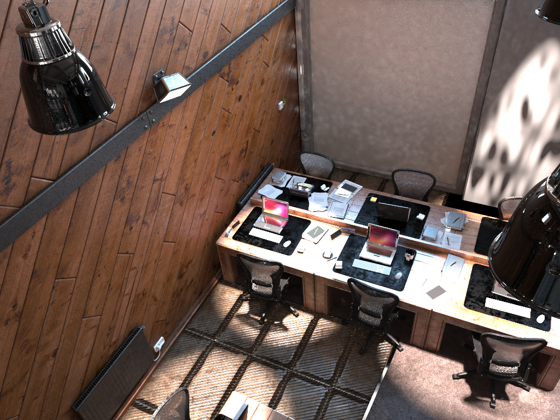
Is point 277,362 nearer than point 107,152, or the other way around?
point 107,152

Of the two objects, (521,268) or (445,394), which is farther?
(445,394)

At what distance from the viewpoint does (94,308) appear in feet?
15.1

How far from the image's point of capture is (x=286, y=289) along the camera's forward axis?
6.39 meters

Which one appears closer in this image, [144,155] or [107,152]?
[107,152]

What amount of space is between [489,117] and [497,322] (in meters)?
2.81

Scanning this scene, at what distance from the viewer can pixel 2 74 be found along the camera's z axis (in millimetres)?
3207

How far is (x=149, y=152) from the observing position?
477cm

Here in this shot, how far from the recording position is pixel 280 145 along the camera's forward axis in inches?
301

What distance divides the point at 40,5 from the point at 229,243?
4215 millimetres

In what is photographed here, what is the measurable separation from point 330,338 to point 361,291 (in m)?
0.78

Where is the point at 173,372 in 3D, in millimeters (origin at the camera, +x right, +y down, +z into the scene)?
(-1258, 1907, 5705)

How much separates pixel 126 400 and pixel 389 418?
287 centimetres

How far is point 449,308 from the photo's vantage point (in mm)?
5208

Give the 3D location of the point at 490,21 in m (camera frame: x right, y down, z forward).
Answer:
(2.60, -2.33, 6.00)

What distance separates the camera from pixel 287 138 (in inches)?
308

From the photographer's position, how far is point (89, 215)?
4.24 metres

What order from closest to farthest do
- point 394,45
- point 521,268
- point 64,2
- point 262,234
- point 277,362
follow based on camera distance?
1. point 521,268
2. point 64,2
3. point 277,362
4. point 262,234
5. point 394,45

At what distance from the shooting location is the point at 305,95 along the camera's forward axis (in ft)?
25.6

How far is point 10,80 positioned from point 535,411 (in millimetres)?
5650

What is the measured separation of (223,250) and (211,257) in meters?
0.30

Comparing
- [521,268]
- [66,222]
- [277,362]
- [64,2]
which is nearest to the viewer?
[521,268]

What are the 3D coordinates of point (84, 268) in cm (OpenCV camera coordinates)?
(-175, 53, 434)
